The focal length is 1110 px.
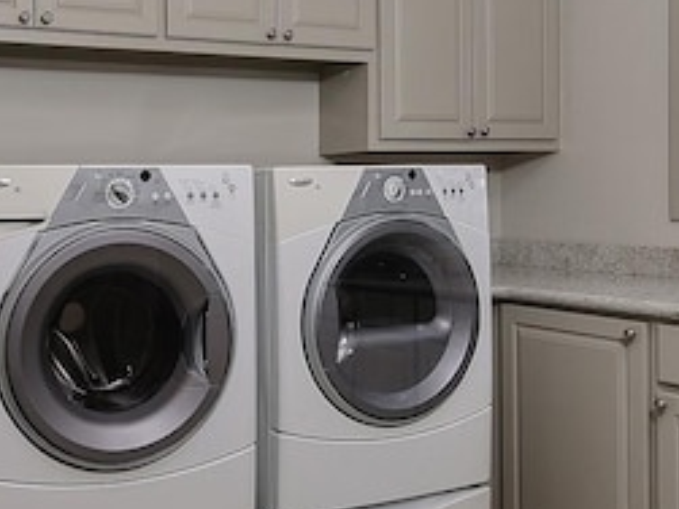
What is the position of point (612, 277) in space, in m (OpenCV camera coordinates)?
(0.87, 0.07, 3.51)

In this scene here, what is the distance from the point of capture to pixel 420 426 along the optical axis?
280 centimetres

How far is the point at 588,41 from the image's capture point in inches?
146

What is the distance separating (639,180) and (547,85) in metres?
0.49

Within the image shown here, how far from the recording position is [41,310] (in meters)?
2.31

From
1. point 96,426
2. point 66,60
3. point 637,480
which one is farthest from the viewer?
point 66,60

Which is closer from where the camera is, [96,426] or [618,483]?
[96,426]

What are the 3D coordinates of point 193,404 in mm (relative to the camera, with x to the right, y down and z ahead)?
(-321, 330, 2464)

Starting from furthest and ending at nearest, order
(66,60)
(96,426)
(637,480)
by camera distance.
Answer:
1. (66,60)
2. (637,480)
3. (96,426)

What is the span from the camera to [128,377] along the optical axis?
2.50m

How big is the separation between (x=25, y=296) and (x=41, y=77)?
49.3 inches

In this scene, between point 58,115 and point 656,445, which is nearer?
point 656,445

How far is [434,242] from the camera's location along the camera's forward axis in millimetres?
2806

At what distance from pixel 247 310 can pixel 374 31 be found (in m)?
1.26

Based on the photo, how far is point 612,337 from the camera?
2.86m

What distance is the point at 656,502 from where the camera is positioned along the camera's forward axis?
278 cm

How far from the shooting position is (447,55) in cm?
356

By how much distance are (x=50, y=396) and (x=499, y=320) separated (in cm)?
143

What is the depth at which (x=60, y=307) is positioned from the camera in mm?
2391

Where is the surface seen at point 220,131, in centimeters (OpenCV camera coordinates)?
(-39, -40, 361)

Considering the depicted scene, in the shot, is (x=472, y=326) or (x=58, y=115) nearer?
(x=472, y=326)

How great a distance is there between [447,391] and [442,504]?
0.29 meters

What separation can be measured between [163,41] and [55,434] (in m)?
1.25
